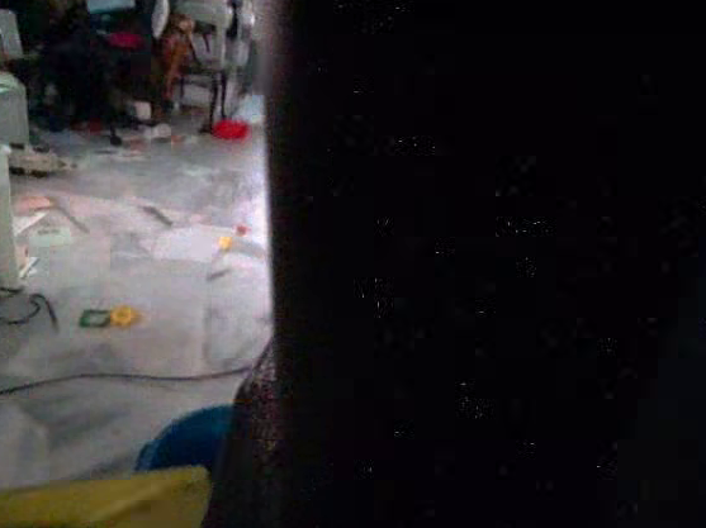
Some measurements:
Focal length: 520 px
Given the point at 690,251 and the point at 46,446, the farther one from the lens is the point at 46,446.
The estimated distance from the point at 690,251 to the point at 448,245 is 1.1 inches.
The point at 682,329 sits 2.4 inches from the camera.
